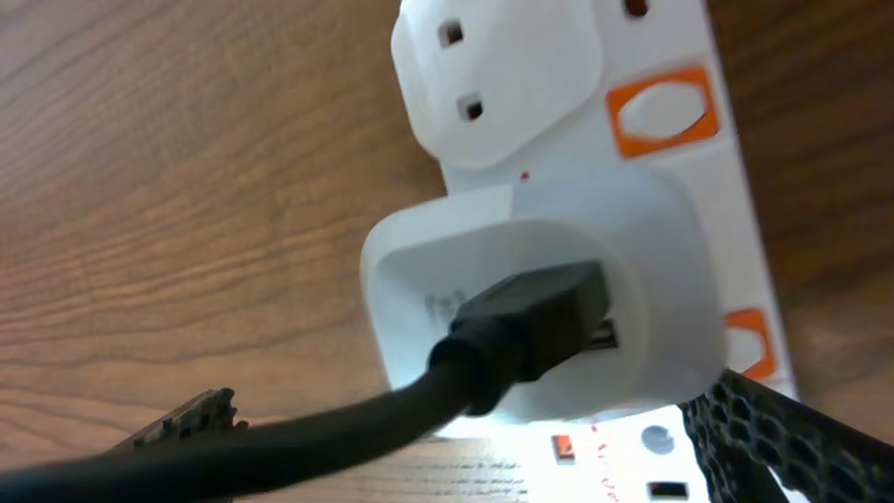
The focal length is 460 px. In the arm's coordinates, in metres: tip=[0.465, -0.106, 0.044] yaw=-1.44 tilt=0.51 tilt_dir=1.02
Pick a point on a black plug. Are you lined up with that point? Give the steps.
Black plug: at (528, 322)
Where the gripper would land: (509, 343)
Offset right in the picture ≈ 0.026 m
Offset up in the picture ≈ 0.032 m
Picture right, in the arm's axes = (cos(yaw), sin(yaw)) = (cos(-1.44), sin(-1.44)) = (0.130, -0.991)
Picture up, in the arm's axes = (-sin(yaw), cos(yaw)) = (0.991, 0.130)
Move = offset right × picture right + offset up × picture up = 0.026 × (0.130, -0.991) + 0.032 × (0.991, 0.130) = (0.035, -0.022) m
Goal = tip + move = (0.465, -0.106) + (0.035, -0.022) = (0.500, -0.128) m
Distance to move = √(0.035² + (-0.022)²) = 0.041 m
Lined up (within 0.02 m)? 0.041 ≥ 0.02, so no
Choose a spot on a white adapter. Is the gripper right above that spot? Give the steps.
White adapter: at (492, 232)
Where the gripper would land: (509, 343)
Offset right in the picture ≈ 0.013 m (as if seen from straight overhead; perspective puts the point's pixel left of the landing spot)
Offset up in the picture ≈ 0.040 m
Picture right, in the arm's axes = (cos(yaw), sin(yaw)) = (cos(-1.44), sin(-1.44)) = (0.130, -0.991)
Picture up, in the arm's axes = (-sin(yaw), cos(yaw)) = (0.991, 0.130)
Move = offset right × picture right + offset up × picture up = 0.013 × (0.130, -0.991) + 0.040 × (0.991, 0.130) = (0.041, -0.008) m
Goal = tip + move = (0.465, -0.106) + (0.041, -0.008) = (0.506, -0.114) m
Distance to move = √(0.041² + (-0.008)²) = 0.042 m
Lined up (within 0.02 m)? 0.042 ≥ 0.02, so no
